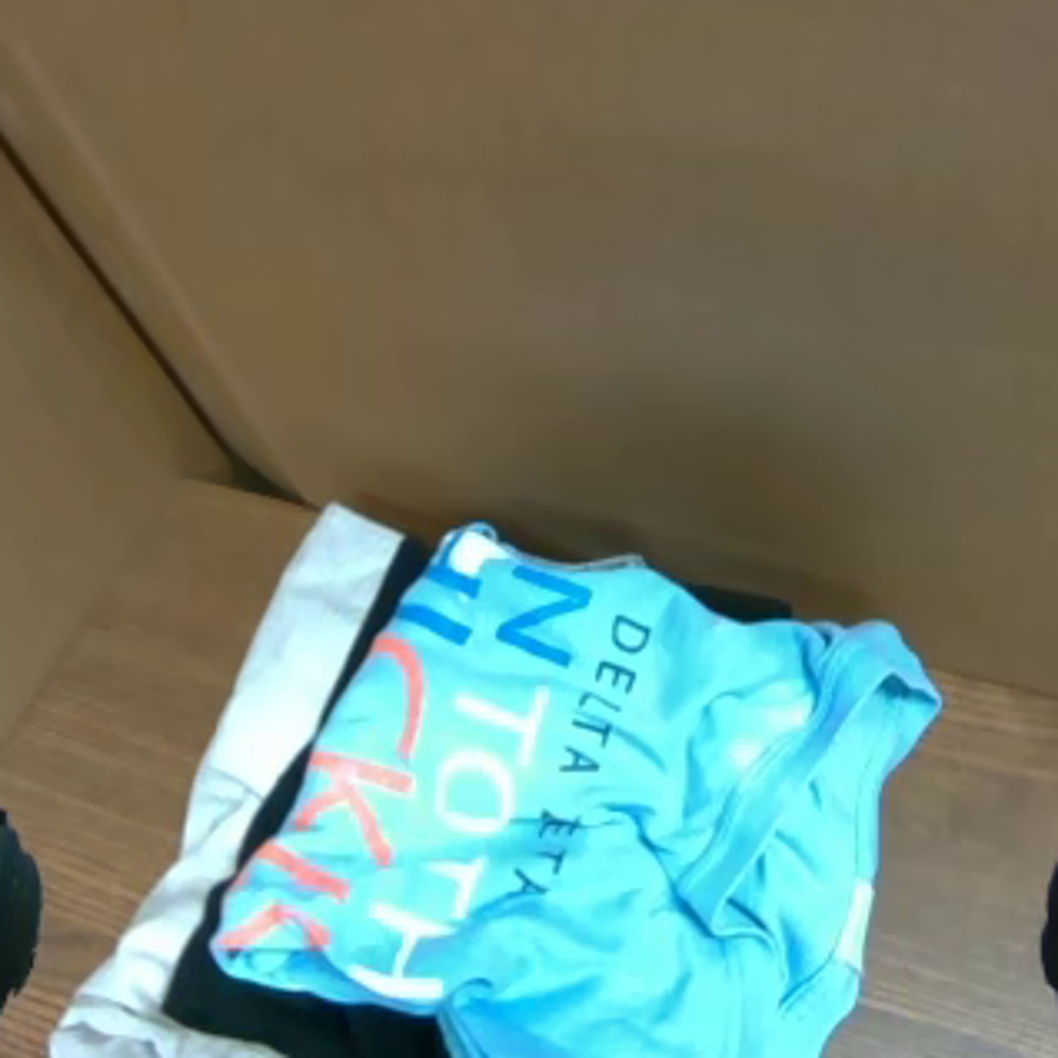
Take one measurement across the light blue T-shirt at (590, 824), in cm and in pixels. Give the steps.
Actual span ≈ 21.2 cm
Opposite edges: (315, 748), (869, 903)
Apparent span = √((869 - 315)² + (903 - 748)²) = 575 px
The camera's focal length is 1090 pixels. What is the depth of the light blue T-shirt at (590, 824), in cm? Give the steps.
Distance from the camera = focal length · actual span / apparent span = 1090 · 21.2 / 575 = 40.2 cm
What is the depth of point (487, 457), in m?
0.509
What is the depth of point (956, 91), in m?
0.258
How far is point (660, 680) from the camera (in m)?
0.393
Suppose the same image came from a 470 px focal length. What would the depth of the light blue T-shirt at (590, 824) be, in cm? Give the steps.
Distance from the camera = focal length · actual span / apparent span = 470 · 21.2 / 575 = 17.3 cm
